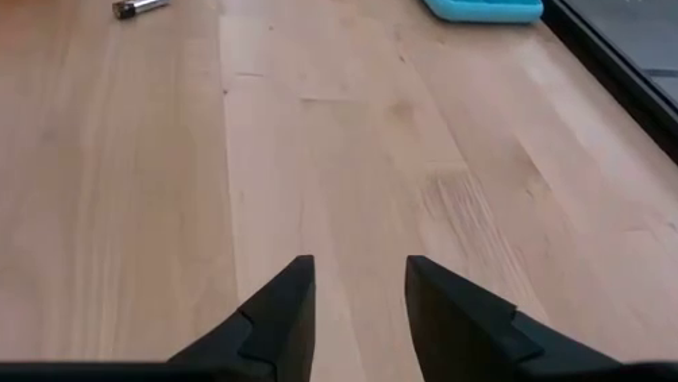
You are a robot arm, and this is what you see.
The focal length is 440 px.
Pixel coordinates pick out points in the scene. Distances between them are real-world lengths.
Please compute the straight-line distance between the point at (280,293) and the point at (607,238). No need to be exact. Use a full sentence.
As the crow flies, the point at (280,293) to the point at (607,238) is 9 in.
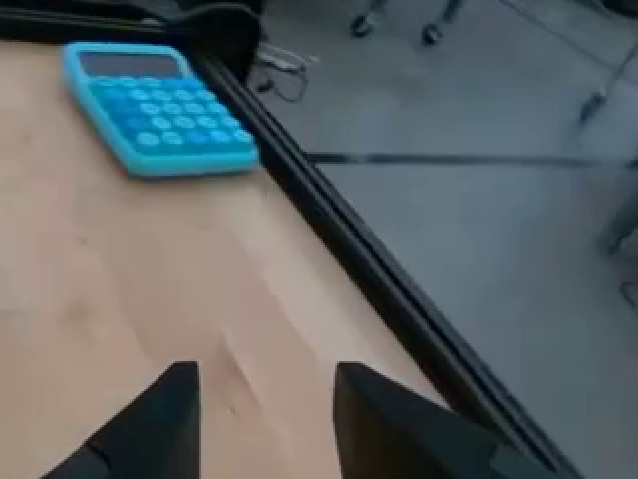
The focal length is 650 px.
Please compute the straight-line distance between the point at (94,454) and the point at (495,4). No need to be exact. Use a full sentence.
As the crow flies, the point at (94,454) to the point at (495,4) is 222 in.
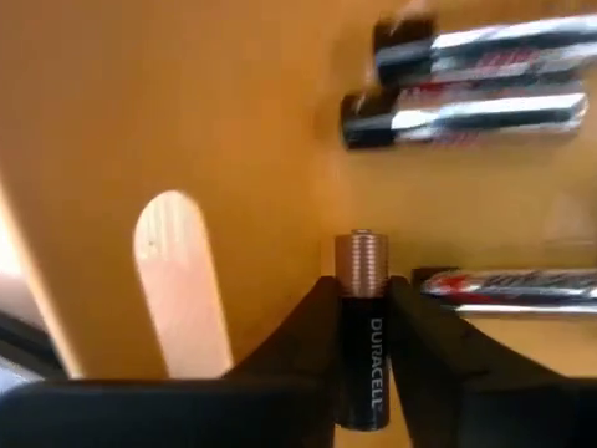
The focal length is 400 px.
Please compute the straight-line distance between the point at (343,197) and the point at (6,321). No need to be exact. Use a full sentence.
As the crow flies, the point at (343,197) to the point at (6,321) is 7 in.
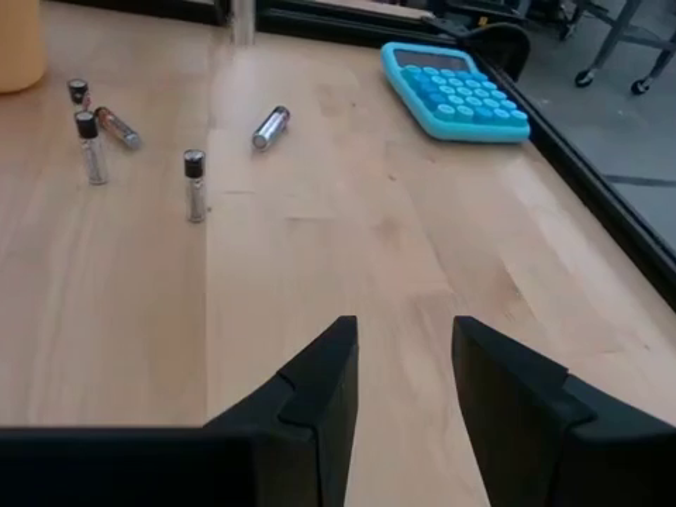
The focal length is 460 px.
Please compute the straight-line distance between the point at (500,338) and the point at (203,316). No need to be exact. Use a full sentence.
As the crow flies, the point at (500,338) to the point at (203,316) is 7 in.
